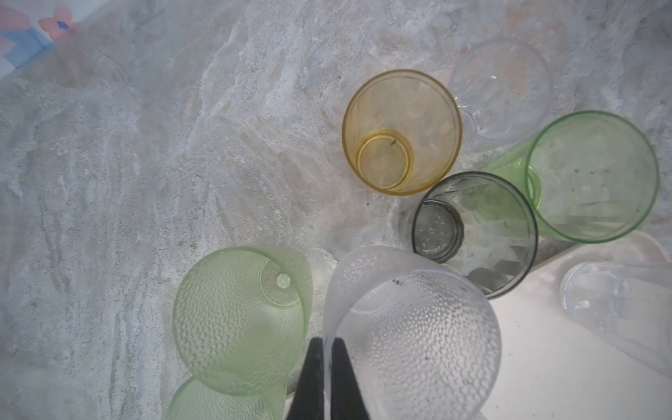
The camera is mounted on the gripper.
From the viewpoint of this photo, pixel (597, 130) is 0.145 m away.
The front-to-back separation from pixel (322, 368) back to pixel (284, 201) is 0.156 m.
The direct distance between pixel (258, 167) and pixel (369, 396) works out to 0.196 m.
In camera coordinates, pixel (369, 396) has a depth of 0.115 m.
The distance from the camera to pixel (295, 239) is 0.230 m.
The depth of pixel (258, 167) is 0.235 m.
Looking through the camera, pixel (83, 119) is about 0.249 m away.
